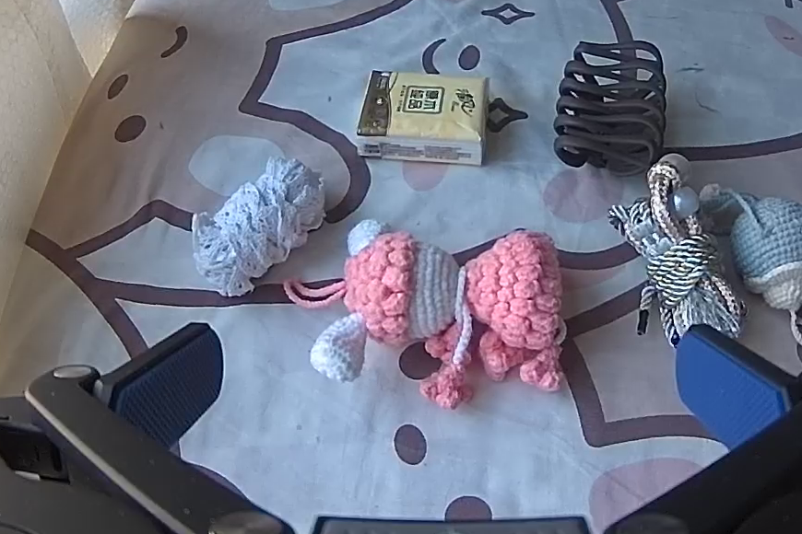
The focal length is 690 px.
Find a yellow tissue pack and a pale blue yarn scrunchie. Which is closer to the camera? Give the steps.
Yellow tissue pack: pixel (424, 118), depth ≈ 39.7 cm
Pale blue yarn scrunchie: pixel (260, 223), depth ≈ 34.3 cm
Depths: 34.3 < 39.7
Closer: pale blue yarn scrunchie
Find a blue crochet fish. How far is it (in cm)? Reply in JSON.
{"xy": [775, 249], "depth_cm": 32.7}
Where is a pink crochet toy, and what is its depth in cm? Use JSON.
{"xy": [451, 301], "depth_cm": 31.9}
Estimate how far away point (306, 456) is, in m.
0.306
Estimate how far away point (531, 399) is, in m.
0.322
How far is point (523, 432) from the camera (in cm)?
31.2
